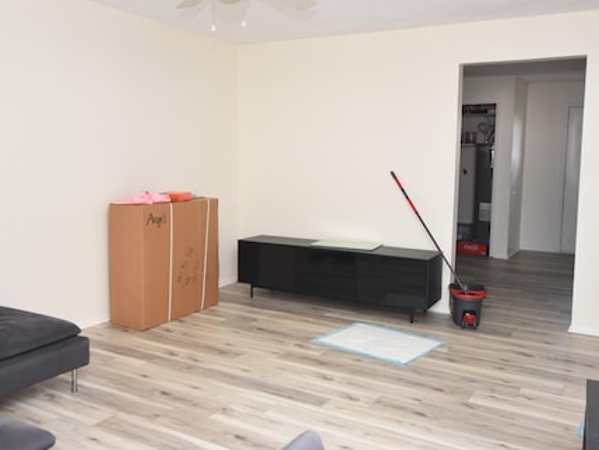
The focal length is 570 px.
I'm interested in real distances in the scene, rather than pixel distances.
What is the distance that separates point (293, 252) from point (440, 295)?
1371 millimetres

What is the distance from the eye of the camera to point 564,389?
3.52 meters

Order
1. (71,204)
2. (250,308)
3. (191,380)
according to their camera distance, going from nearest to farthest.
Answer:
(191,380) < (71,204) < (250,308)

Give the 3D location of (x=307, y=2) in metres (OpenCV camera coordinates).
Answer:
(0.05, -1.29, 3.28)

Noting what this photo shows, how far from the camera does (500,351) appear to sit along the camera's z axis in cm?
418

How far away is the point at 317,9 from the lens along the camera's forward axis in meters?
4.39

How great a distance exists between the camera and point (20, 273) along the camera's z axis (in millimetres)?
4020

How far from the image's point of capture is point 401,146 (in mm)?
5235

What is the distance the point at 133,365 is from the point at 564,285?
4684 millimetres

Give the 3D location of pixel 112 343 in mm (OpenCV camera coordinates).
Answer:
(-1374, 864, 4228)

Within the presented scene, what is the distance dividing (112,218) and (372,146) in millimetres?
2431

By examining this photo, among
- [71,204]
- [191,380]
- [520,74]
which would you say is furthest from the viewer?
[520,74]

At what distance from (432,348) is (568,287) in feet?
9.12

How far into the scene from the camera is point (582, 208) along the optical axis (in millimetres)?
4559

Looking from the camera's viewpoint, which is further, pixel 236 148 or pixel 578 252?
pixel 236 148

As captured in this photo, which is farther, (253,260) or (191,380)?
(253,260)

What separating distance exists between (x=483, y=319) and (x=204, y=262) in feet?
8.16

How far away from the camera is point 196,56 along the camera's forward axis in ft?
17.7

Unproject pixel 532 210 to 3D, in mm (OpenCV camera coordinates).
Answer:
(3452, -221, 8488)

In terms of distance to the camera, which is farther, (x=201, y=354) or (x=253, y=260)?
(x=253, y=260)

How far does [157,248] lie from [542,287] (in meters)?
4.12

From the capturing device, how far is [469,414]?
317cm

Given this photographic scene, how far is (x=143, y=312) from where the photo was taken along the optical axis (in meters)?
4.48
